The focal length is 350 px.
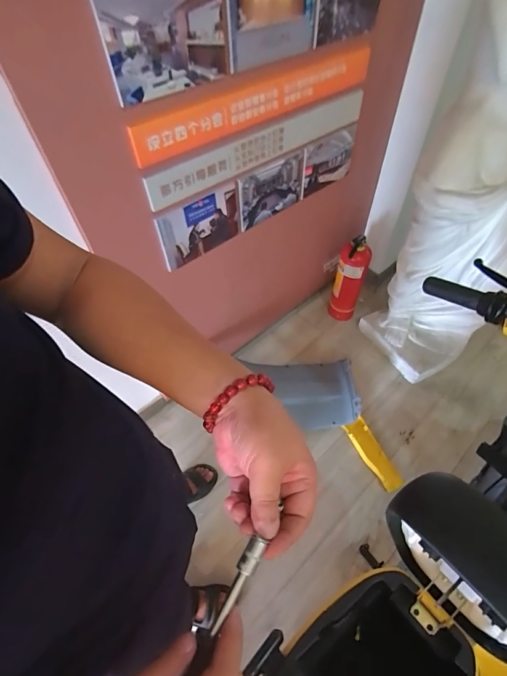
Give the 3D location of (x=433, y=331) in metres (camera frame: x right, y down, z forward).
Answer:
(0.812, -0.023, 1.531)

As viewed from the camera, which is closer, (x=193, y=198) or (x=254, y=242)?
(x=193, y=198)

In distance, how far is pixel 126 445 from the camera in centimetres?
35.1

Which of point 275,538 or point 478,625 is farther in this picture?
point 478,625

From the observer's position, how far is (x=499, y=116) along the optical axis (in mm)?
912

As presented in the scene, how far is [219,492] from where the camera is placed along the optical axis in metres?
1.271

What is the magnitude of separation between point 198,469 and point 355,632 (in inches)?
29.11

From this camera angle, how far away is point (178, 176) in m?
0.883

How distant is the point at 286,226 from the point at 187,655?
121.8cm

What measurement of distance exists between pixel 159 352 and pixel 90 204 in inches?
24.68

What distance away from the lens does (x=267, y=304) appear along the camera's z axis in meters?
1.416

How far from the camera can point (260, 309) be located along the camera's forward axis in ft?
4.610

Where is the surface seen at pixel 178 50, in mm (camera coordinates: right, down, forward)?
(-137, -541, 735)

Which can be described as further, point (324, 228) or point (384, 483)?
point (324, 228)

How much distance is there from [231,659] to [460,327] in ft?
5.153

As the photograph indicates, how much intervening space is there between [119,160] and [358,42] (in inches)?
28.59

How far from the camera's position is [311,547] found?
3.810ft

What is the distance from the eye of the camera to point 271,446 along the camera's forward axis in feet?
0.849

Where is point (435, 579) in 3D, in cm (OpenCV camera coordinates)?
(34.4, 45.6, 60.9)

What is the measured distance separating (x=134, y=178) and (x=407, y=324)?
1215 mm

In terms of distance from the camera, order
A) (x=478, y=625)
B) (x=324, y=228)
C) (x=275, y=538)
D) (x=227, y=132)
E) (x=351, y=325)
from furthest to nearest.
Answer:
(x=351, y=325), (x=324, y=228), (x=227, y=132), (x=478, y=625), (x=275, y=538)

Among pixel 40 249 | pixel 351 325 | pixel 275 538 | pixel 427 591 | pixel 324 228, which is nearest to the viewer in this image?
pixel 275 538

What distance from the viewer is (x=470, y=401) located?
1.411 m
